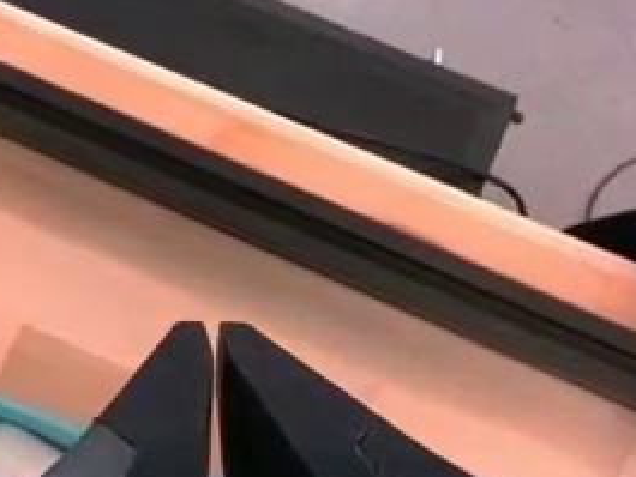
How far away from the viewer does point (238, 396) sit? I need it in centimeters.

Around 8.9 cm

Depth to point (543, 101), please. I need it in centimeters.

Around 121.6 cm

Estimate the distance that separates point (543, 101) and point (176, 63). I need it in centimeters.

Around 73.8 cm

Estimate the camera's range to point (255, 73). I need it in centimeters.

Around 62.8 cm

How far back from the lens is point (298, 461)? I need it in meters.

Around 0.071 m

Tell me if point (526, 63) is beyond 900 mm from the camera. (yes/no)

Yes

